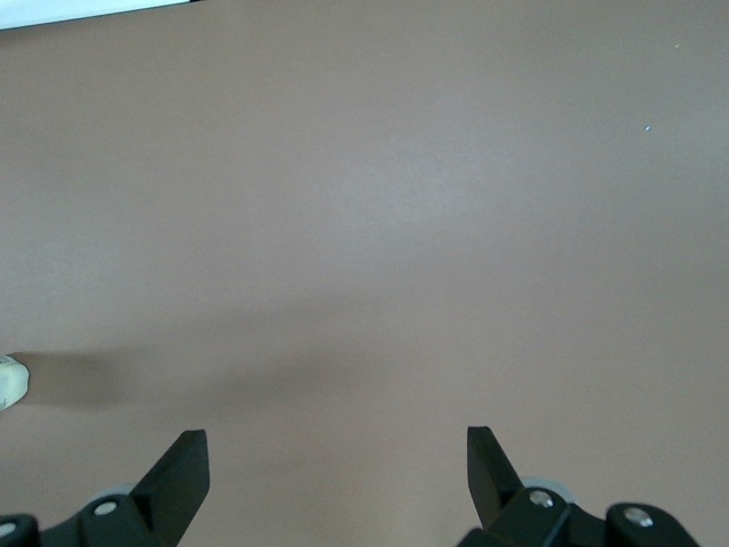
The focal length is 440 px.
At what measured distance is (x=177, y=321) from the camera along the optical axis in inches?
24.67

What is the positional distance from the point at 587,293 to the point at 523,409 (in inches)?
7.70

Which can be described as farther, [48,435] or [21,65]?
[48,435]

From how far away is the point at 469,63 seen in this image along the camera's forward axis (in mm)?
610

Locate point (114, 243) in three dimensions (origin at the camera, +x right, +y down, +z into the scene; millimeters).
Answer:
(-355, -45, 615)

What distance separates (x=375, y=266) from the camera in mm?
629

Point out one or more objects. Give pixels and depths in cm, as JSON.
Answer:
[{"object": "can", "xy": [9, 382], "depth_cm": 58.3}]

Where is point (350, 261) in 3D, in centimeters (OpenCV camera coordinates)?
(-2.4, -2.0, 62.8)

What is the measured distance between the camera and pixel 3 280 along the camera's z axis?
0.614 meters

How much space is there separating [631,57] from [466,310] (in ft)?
1.397

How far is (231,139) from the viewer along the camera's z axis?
609 millimetres

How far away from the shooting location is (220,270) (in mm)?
623

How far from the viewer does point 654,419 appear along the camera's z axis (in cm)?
66.1

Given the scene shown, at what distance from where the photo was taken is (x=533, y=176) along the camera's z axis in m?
0.626

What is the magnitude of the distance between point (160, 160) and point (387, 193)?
320 mm

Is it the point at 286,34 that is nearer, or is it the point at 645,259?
the point at 286,34

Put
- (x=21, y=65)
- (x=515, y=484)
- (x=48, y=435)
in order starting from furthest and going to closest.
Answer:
(x=48, y=435) > (x=21, y=65) > (x=515, y=484)

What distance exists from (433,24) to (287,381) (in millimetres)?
542
